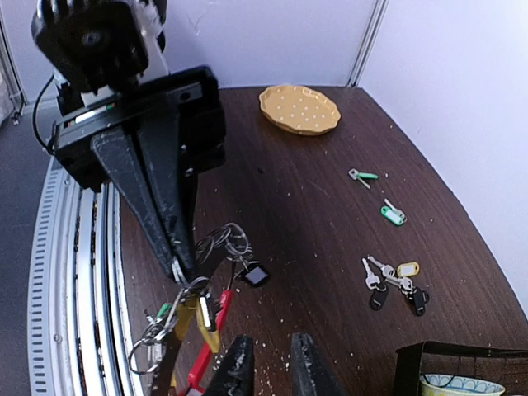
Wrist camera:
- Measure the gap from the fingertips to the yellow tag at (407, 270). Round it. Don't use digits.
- forty-one centimetres
